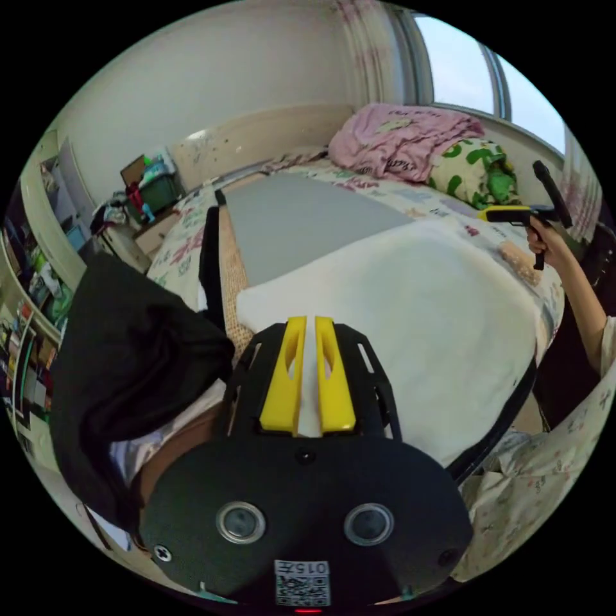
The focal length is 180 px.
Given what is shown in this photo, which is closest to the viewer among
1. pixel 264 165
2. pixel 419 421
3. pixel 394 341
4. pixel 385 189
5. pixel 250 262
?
pixel 419 421

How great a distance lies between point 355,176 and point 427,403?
1.169 meters

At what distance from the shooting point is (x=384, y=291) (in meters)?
0.331

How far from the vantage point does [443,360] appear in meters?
0.233

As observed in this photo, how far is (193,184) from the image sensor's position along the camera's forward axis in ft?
5.220

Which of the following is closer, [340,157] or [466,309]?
[466,309]

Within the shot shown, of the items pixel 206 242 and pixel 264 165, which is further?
pixel 264 165

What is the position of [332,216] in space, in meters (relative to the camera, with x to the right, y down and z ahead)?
(0.074, -0.336, 0.567)

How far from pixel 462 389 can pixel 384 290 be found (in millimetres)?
224

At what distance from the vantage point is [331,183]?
2.750 ft

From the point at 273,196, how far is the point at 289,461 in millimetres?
1049

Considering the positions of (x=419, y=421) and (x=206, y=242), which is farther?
(x=206, y=242)

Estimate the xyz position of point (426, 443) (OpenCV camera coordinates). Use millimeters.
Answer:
(160, 178, 180)

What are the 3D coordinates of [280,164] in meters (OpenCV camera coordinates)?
(-0.283, -1.426, 1.359)

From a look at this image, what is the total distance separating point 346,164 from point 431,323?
1315 millimetres

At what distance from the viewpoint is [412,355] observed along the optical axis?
24.9 centimetres

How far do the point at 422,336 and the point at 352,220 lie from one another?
1.438 feet

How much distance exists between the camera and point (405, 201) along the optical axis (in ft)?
1.984

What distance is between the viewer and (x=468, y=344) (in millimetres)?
237

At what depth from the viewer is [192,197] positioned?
54.86 inches

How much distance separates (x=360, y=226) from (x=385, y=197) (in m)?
0.322

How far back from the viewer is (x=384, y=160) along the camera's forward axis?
753mm

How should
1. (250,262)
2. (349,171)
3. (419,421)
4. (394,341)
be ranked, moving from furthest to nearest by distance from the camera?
(349,171), (250,262), (394,341), (419,421)
